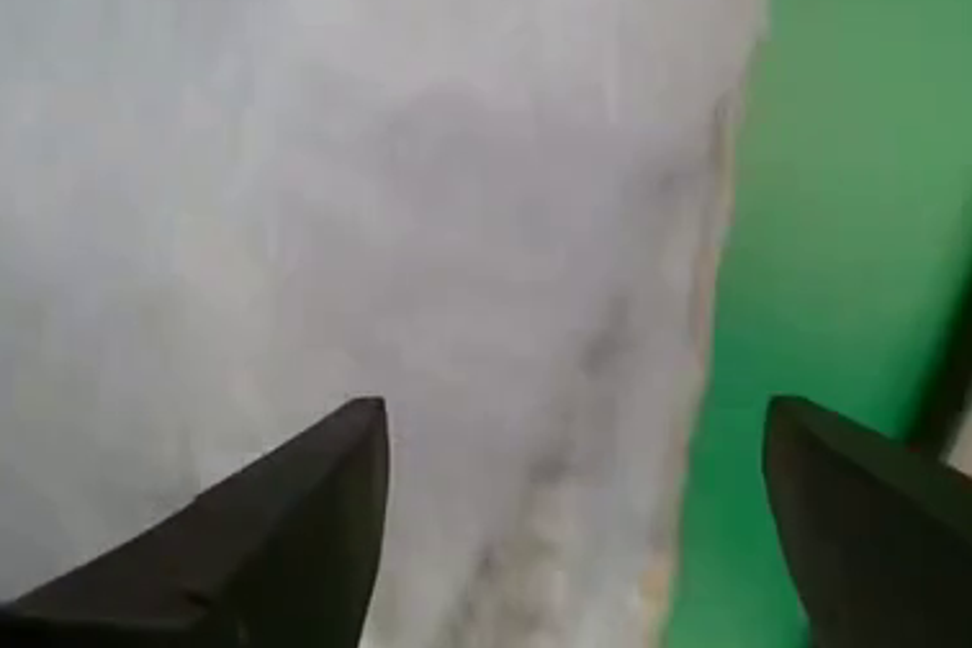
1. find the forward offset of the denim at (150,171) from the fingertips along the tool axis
8 centimeters
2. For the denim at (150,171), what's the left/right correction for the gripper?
left by 9 centimeters
